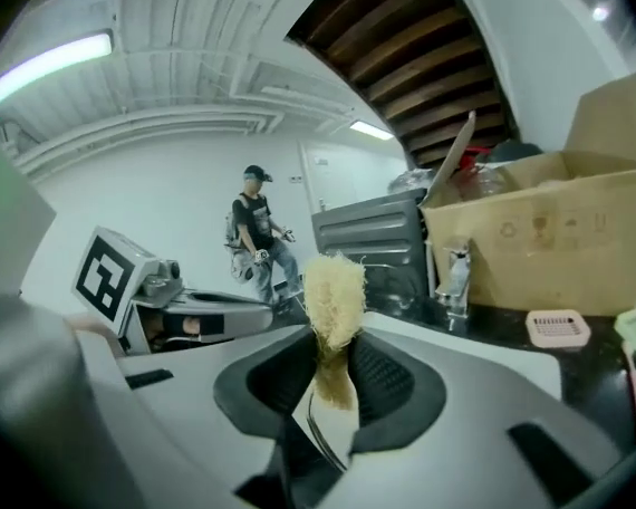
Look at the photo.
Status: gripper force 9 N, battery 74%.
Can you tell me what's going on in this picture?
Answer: A gripper with black pads holds a pale yellow, fibrous object in a white-walled room, with a person in a cap standing in the background and an open cardboard box on the right.
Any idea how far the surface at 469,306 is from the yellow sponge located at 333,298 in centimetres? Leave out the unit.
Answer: 39.7
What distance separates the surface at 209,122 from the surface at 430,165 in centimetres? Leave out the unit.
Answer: 277.6
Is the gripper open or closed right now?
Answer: It is closed around a pale, fibrous object.
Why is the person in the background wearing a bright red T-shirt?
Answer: The T-shirt is actually black.
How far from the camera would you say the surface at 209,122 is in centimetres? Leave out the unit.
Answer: 151.5
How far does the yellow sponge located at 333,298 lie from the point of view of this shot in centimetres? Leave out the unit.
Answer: 9.2
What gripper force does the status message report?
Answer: 9 N.
